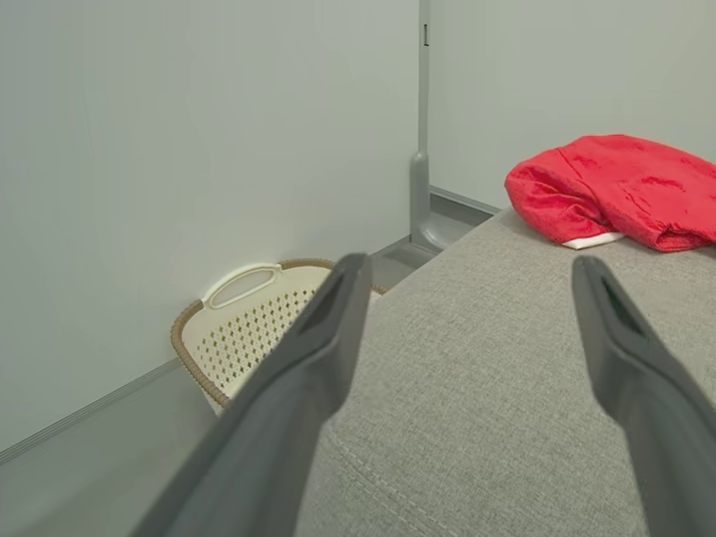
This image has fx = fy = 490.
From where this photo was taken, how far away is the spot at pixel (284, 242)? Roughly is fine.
The depth of the spot at pixel (284, 242) is 75 cm.
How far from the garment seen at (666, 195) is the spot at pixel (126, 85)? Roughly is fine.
A straight line from the spot at pixel (126, 85) to the garment seen at (666, 195) would be 54 cm long.
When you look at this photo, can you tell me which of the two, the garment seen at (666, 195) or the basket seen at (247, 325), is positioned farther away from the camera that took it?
Seen from the camera, of the garment seen at (666, 195) and the basket seen at (247, 325) the further one is the basket.
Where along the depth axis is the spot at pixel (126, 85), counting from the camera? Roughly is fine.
The spot at pixel (126, 85) sits 53 cm from the camera.
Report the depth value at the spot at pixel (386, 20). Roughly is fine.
Along the camera's viewing axis, the spot at pixel (386, 20) is 71 cm out.
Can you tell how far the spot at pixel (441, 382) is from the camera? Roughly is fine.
The picture puts the spot at pixel (441, 382) at a depth of 28 cm.
